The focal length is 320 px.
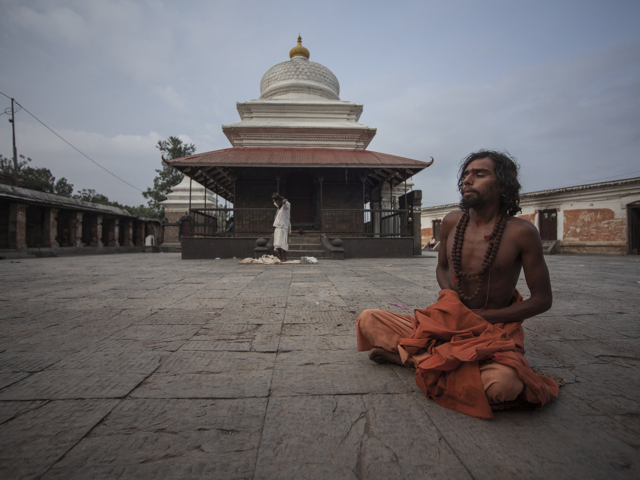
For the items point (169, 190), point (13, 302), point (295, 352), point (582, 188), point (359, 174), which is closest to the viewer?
point (295, 352)

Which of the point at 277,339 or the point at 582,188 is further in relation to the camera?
the point at 582,188

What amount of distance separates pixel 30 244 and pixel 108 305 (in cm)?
1394

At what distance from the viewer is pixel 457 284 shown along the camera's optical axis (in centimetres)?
190

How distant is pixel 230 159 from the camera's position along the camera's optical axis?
453 inches

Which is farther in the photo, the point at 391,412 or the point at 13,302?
the point at 13,302

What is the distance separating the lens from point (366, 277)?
550 centimetres

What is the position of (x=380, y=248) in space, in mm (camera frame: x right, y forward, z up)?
(2032, 10825, -275)

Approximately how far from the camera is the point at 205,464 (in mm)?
1034

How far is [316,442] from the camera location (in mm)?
1135

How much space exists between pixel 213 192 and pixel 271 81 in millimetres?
7304

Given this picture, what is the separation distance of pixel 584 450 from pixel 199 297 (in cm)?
350

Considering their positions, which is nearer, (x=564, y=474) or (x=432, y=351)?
(x=564, y=474)

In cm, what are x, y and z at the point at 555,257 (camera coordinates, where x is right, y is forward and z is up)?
(1028, 1393, -74)

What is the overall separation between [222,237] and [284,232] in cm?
307

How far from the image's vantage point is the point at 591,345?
2.09 metres

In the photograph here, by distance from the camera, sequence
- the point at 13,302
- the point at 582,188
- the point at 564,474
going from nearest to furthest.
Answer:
the point at 564,474 < the point at 13,302 < the point at 582,188

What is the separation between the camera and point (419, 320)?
1671 millimetres

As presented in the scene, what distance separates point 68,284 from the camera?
4.75 meters

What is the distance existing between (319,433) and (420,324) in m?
0.75

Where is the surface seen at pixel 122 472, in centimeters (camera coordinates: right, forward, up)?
(-61, 99, -72)

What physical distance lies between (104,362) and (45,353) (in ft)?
1.52

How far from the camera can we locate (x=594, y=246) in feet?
52.7
